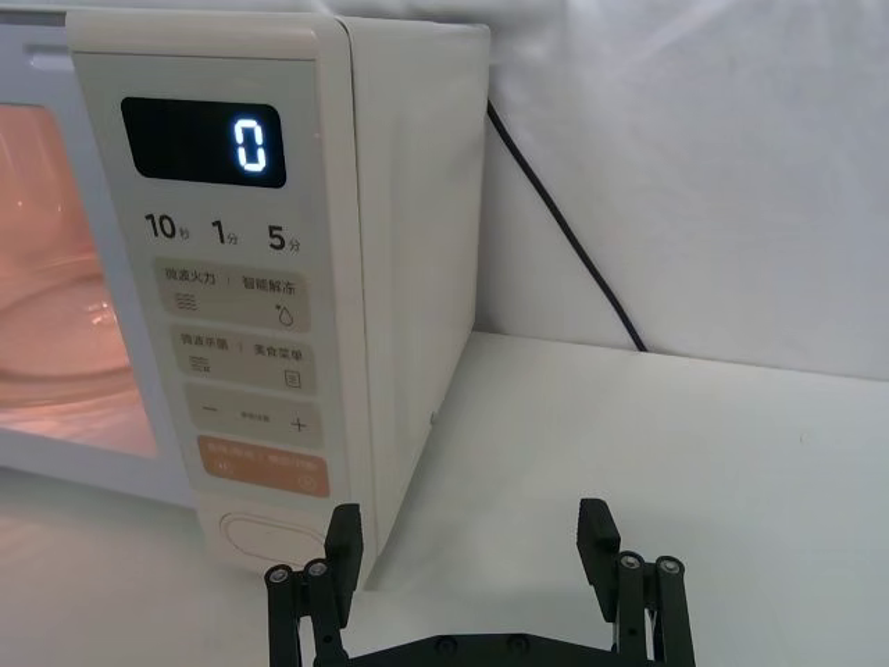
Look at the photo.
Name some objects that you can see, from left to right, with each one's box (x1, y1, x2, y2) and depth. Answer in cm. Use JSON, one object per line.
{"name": "white microwave oven", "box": [0, 10, 489, 570], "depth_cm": 18.1}
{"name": "black power cord", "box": [488, 100, 647, 352], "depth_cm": 43.8}

